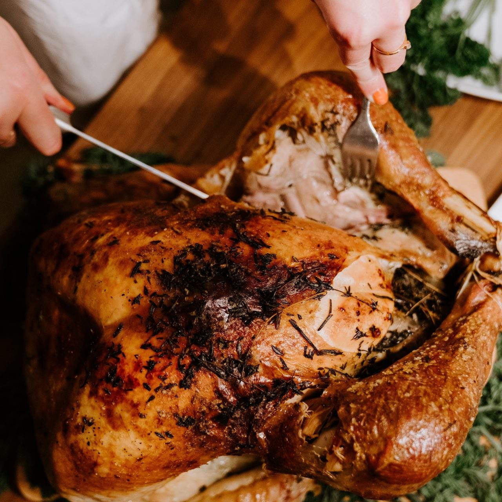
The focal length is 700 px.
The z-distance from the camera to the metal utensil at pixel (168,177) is 0.51 metres.
